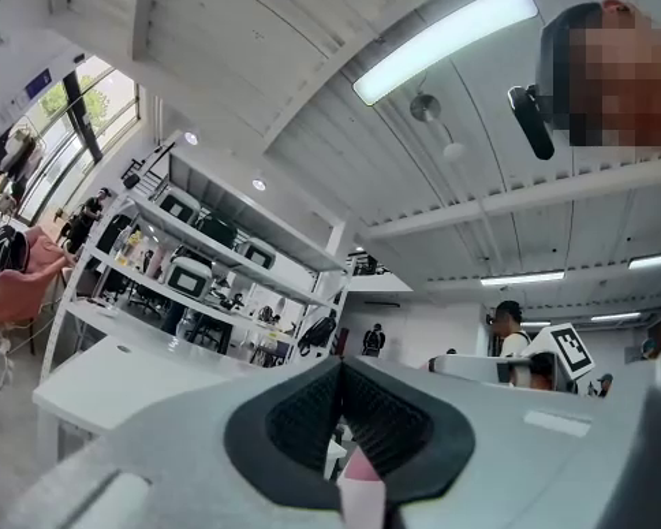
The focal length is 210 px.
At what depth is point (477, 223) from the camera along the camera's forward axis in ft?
7.55

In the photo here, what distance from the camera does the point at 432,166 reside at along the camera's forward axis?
1882mm

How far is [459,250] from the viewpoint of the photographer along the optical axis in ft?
9.60

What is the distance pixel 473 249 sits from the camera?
2786 millimetres

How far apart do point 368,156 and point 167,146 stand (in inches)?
72.91

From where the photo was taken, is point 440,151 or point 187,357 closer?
point 187,357

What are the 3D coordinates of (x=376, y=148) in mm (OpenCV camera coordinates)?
(469, -1203, 1927)

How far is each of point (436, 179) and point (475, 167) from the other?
445mm

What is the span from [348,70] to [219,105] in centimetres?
154.7

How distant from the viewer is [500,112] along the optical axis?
1127mm

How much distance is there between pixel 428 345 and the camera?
4294 millimetres

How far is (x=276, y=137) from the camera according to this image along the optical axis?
215.4 cm

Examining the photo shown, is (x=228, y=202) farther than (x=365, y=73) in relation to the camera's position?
Yes

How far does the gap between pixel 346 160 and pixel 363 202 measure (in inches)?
28.39

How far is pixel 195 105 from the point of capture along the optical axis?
1702 mm

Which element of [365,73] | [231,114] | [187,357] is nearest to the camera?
[365,73]

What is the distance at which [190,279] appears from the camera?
1258 mm

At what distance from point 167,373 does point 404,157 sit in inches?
94.93

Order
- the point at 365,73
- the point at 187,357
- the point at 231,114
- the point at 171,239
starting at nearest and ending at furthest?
the point at 365,73, the point at 187,357, the point at 171,239, the point at 231,114

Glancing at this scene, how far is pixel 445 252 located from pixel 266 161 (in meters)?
2.95

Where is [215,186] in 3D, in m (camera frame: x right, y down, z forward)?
(-0.939, -0.623, 1.494)

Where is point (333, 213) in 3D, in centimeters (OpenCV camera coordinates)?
(4.4, -68.8, 275.0)

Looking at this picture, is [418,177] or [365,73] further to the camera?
[418,177]
